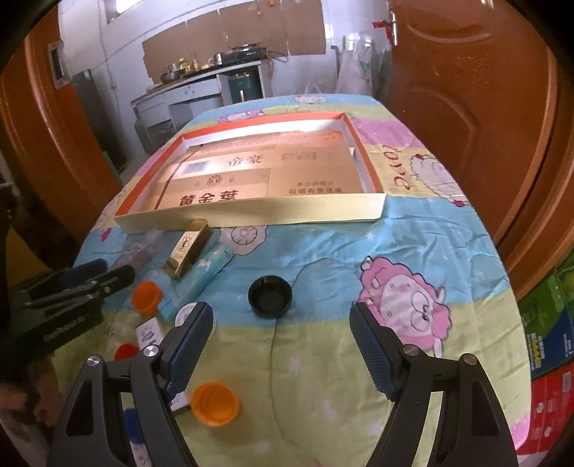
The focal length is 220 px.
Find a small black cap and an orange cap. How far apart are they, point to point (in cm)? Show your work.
Small black cap: at (269, 295), depth ≈ 15.2 cm
Orange cap: at (214, 402), depth ≈ 10.9 cm
Offset across the image ≈ 7.2 cm
Depth offset = 15.2 − 10.9 = 4.3 cm
Distance = √(offset across the image² + depth offset²) = √(7.2² + 4.3²) = 8.4 cm
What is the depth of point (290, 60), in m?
1.45
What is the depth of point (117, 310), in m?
0.17
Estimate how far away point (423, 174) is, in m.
0.24
